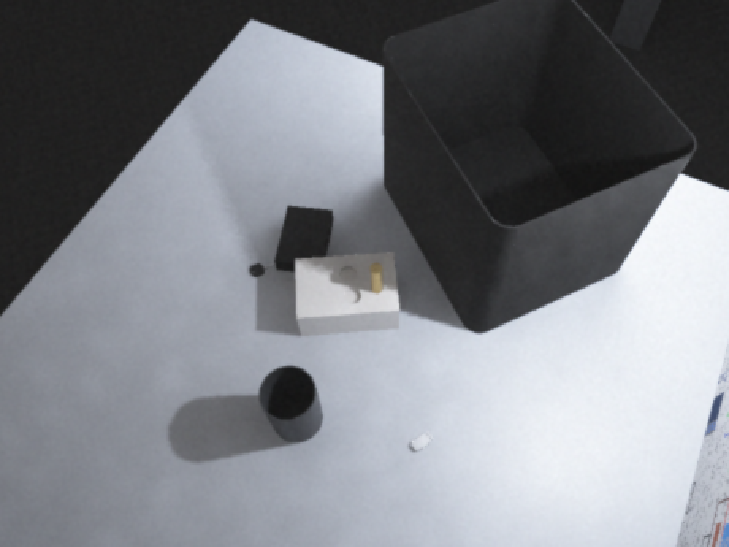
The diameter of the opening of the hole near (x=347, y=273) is 29 millimetres.
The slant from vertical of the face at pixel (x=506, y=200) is 90°.
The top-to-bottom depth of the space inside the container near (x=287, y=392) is 118 millimetres.
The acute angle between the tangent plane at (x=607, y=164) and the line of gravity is 0°.
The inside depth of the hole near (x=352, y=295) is 10 millimetres.
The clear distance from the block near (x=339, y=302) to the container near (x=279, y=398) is 97 millimetres.
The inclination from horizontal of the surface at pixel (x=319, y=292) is 0°.
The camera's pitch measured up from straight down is 28°.
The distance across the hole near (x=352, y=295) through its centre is 30 millimetres.
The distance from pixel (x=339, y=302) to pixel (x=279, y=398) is 177 millimetres.
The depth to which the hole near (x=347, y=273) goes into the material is 9 millimetres.
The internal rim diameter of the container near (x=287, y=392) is 76 millimetres.
